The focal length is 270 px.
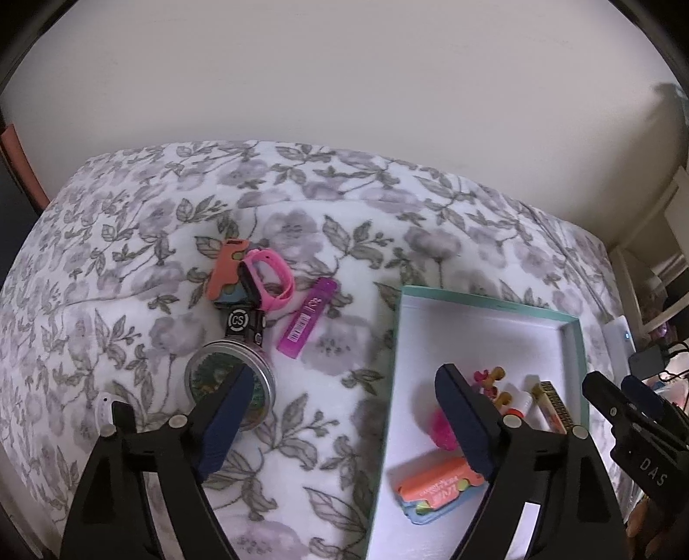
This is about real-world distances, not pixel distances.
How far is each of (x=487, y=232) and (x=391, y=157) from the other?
0.600ft

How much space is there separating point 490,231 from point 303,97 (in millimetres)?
330

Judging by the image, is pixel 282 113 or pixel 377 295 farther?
pixel 282 113

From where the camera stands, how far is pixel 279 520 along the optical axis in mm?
144

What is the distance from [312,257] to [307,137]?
0.234 meters

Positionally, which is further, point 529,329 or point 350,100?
point 350,100

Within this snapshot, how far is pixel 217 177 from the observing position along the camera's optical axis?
0.338 m

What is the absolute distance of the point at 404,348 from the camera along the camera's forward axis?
0.741 feet

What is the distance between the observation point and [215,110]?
0.358 metres

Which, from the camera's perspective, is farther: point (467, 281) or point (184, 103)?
point (184, 103)

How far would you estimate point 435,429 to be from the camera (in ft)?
0.550

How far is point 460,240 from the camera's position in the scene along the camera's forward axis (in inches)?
11.71

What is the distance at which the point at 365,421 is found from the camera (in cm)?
19.4

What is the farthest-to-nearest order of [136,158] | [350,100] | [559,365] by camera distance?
[136,158]
[350,100]
[559,365]

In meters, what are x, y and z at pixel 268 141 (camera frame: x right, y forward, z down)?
(-0.123, 0.385, -0.229)

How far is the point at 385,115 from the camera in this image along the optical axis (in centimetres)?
33.3

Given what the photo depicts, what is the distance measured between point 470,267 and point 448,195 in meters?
0.119

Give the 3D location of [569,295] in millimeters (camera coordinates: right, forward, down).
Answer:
(311, 273, 16)

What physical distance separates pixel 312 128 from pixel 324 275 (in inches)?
10.18

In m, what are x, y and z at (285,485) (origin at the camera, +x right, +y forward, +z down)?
(-0.047, 0.162, 0.161)

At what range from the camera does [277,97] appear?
1.099ft

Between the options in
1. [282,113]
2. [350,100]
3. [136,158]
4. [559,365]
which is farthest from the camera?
[136,158]

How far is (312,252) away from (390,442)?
19.5cm
